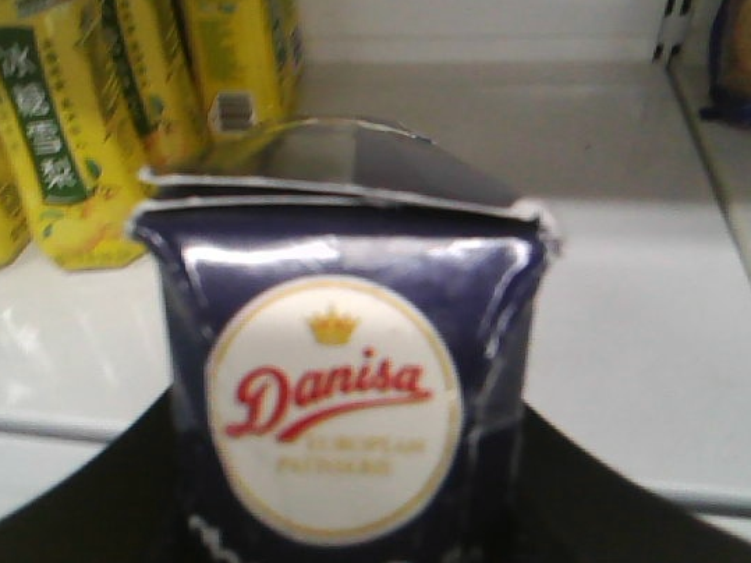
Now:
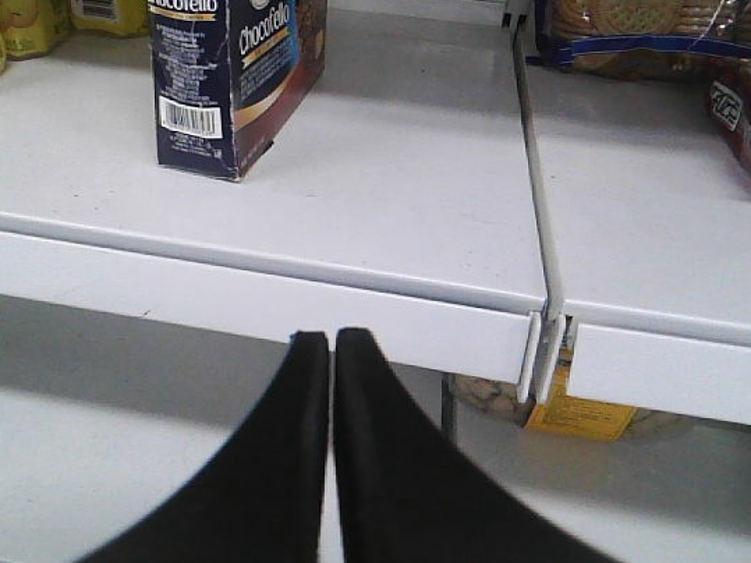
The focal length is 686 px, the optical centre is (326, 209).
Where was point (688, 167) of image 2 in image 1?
out of view
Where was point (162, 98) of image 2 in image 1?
hidden
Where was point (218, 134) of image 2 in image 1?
hidden
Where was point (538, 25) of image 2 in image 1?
[712, 75]
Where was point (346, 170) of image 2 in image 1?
[553, 317]
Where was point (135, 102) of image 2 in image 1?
hidden
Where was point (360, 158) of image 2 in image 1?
[562, 295]
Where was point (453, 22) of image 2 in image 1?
[597, 63]
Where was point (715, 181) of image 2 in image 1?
out of view
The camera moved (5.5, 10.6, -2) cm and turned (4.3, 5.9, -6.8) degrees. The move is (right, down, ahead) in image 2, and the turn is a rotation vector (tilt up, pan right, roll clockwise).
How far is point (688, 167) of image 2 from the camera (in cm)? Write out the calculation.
Match in image 1: out of view, so can't triangulate
Depth by eye ≈ 36.2 cm
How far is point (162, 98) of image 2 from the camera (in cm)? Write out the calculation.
Match in image 1: hidden, so can't triangulate
Depth by eye ≈ 32.0 cm
